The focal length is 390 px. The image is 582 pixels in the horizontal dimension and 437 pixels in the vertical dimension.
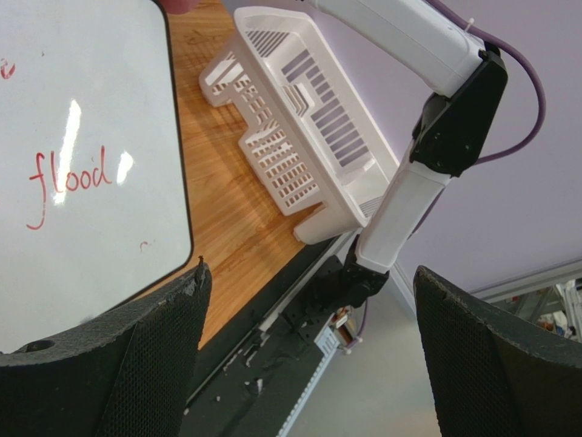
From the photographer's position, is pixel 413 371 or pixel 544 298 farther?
pixel 544 298

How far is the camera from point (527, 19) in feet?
2.121

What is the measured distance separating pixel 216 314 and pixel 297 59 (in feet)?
1.922

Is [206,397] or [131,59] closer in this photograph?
[131,59]

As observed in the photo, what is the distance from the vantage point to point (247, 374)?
52.4cm

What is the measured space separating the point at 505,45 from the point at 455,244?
1.695ft

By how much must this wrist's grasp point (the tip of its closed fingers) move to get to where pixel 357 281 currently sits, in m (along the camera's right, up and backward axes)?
(0.095, -0.076, -0.448)

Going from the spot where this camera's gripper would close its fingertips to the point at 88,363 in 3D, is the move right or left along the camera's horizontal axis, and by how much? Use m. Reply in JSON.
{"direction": "left", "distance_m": 0.043}

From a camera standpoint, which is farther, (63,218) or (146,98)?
(146,98)

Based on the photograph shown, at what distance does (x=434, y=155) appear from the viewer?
0.435m

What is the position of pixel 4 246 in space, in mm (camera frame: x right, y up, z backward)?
(-221, -21, -314)

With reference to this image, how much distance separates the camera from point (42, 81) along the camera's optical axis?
1.039ft

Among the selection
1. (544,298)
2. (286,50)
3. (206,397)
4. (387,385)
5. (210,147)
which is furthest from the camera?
(544,298)

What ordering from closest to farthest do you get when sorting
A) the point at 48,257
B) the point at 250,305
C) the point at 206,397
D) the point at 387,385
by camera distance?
the point at 48,257 < the point at 206,397 < the point at 250,305 < the point at 387,385

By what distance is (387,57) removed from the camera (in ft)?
2.597

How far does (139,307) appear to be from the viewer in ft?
0.333

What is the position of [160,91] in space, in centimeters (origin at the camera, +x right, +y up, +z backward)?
(-13.5, 13.2, -41.8)

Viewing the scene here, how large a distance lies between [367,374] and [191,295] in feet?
2.139

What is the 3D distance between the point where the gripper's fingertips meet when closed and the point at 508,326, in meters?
0.076

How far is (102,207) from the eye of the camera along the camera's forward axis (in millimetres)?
383

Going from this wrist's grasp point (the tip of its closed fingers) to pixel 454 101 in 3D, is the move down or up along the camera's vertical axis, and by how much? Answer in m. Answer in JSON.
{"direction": "up", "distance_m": 0.140}

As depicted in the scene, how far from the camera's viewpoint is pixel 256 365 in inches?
21.28

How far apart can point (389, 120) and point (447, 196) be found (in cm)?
20.6

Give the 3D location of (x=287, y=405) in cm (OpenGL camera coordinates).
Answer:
(-0.4, -26.1, -54.7)

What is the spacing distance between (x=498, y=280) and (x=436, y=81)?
60.2cm

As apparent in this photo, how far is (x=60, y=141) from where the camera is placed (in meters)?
0.337

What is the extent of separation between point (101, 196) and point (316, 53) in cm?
60.9
